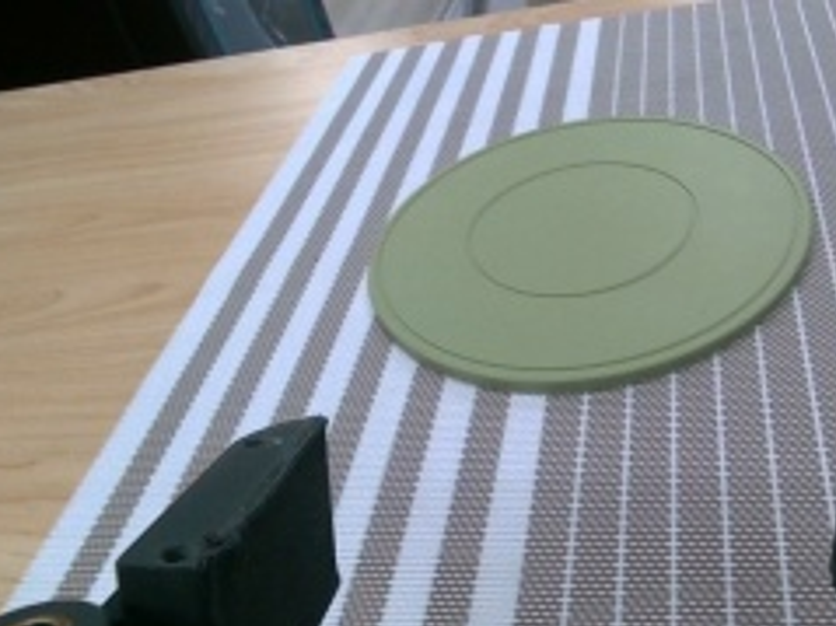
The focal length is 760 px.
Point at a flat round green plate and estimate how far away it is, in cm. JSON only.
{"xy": [589, 271], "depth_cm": 26.2}
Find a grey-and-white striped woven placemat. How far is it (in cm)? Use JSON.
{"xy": [624, 578], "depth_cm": 18.5}
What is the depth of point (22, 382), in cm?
29.1
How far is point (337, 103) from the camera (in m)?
0.412
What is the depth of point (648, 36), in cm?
39.3
